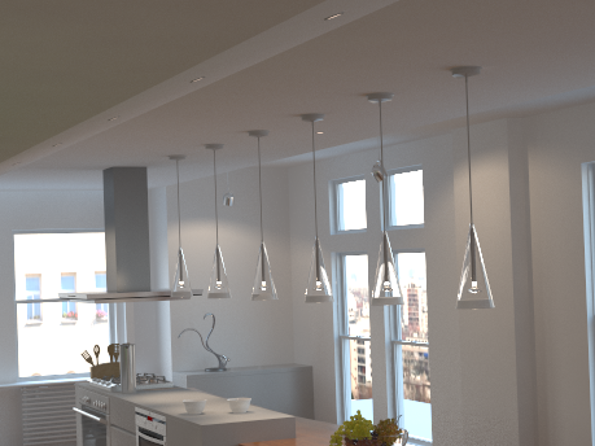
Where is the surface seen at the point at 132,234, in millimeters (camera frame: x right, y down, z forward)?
(-1261, 85, 8753)

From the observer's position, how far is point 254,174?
453 inches

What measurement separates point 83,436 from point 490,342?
3.26 metres

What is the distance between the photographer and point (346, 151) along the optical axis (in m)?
10.1

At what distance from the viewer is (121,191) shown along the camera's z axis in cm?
873

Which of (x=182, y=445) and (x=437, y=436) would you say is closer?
(x=182, y=445)

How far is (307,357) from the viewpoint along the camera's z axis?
1132 centimetres

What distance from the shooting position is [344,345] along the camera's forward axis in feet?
35.4

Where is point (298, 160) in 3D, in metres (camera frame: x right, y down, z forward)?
(0.01, -0.59, 10.80)

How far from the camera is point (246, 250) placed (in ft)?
37.5

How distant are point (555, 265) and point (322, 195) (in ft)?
11.6

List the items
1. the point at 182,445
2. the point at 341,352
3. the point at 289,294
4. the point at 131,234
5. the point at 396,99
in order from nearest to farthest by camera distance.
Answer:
the point at 396,99, the point at 182,445, the point at 131,234, the point at 341,352, the point at 289,294

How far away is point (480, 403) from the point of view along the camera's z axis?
8427 mm

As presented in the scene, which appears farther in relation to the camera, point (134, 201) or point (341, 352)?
point (341, 352)

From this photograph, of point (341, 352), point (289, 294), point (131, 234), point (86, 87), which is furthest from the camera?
point (289, 294)

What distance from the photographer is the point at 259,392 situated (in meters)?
11.0

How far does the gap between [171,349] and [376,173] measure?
3.85 metres

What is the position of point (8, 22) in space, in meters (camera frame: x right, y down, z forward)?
(-0.60, -0.42, 2.37)

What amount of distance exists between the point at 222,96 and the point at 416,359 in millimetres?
4832

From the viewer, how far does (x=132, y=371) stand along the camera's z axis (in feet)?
27.4

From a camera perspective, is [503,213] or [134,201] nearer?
[503,213]

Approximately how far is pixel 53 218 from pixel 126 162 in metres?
2.99

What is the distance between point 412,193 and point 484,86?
171 inches
